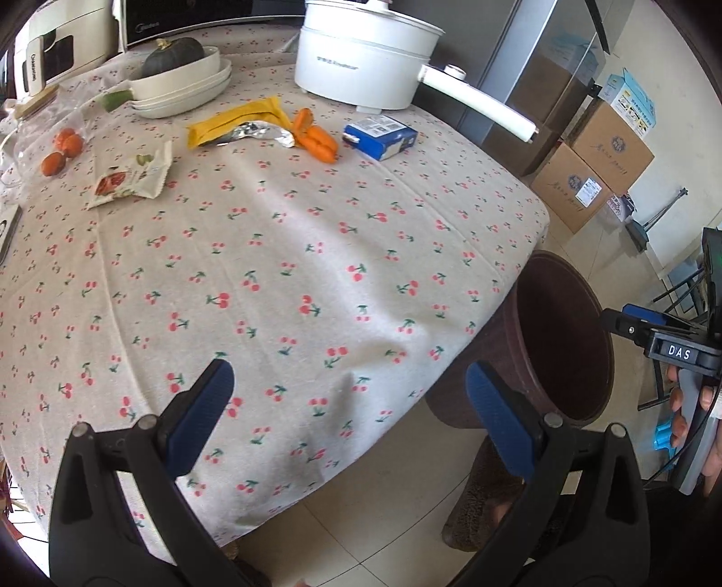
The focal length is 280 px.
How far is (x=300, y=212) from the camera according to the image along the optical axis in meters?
0.229

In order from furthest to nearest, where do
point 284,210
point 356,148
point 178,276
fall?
point 356,148
point 284,210
point 178,276

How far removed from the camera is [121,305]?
16.0 centimetres

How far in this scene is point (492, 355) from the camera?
296 millimetres

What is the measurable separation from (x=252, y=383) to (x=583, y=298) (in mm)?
494

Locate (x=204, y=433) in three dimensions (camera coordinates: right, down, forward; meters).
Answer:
(-0.048, 0.050, 0.074)

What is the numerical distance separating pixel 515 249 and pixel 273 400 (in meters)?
0.283

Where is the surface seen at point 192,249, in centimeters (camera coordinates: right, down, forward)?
(-12.8, -2.9, 20.0)

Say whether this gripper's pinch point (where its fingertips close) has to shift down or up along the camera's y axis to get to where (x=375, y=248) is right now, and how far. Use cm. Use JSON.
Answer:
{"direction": "up", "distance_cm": 6.4}

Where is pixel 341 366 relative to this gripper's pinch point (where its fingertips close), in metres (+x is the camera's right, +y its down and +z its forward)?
(-0.004, 0.018, 0.042)

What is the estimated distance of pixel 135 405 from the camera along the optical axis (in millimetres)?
130

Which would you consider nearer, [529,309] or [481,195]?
[481,195]

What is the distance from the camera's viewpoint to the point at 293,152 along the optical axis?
27.8 cm

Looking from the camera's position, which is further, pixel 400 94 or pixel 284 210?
pixel 400 94

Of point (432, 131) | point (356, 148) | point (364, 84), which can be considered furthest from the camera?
point (432, 131)

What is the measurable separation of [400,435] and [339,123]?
0.521 m

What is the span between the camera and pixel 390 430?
0.449 meters

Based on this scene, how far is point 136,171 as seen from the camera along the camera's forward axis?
223mm

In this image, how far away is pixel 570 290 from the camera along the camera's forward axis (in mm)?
359

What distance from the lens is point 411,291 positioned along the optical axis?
0.207 m

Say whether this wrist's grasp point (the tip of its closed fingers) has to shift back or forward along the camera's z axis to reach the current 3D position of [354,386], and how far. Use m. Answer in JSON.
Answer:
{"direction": "forward", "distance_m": 0.037}

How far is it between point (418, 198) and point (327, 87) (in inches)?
9.62

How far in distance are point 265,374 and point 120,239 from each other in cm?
18.3

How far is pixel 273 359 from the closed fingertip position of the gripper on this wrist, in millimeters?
67

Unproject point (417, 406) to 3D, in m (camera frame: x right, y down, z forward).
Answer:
(0.130, 0.232, 0.483)

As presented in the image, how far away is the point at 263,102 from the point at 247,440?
0.364 meters
